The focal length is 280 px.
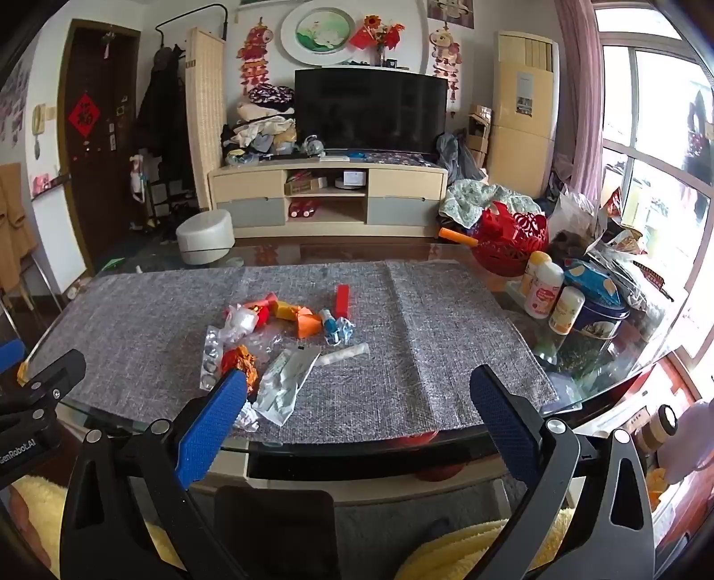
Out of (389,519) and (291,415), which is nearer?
(291,415)

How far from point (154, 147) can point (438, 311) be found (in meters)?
2.305

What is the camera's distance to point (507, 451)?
6.7 cm

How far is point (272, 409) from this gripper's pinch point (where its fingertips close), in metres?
0.202

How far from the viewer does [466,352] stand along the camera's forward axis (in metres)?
0.381

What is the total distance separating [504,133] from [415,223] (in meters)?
0.963

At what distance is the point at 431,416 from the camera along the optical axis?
0.950 ft

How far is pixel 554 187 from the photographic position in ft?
4.764

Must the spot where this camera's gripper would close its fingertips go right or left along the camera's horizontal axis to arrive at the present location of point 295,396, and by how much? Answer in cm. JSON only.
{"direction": "left", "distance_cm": 7.3}

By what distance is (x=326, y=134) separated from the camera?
166.6 centimetres

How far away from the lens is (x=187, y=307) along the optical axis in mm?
449

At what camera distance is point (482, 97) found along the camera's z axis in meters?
1.604

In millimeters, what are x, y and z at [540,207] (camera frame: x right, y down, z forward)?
(1159, -545, 1392)

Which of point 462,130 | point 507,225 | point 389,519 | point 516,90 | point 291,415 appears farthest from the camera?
point 462,130

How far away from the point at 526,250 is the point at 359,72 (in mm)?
1757

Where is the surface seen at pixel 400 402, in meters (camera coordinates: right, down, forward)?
(0.054, 0.132, 0.312)

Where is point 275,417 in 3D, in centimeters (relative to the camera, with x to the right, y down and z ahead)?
(-8.9, 13.7, 27.1)

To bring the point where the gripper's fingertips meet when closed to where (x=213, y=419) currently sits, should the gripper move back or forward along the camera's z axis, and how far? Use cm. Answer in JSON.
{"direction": "back", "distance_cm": 5.5}

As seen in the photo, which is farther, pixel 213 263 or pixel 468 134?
pixel 468 134

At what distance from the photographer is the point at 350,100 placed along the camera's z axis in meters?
1.551

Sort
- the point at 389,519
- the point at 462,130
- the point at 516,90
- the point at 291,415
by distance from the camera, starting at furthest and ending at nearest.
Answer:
the point at 462,130
the point at 516,90
the point at 389,519
the point at 291,415

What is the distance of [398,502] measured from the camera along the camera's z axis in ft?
1.593

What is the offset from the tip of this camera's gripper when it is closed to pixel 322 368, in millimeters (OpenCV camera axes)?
(-46, 63, 225)

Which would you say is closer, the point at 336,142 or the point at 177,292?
the point at 177,292

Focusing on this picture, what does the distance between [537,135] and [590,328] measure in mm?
1647

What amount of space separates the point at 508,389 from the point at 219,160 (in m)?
1.975

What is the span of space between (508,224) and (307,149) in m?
1.473
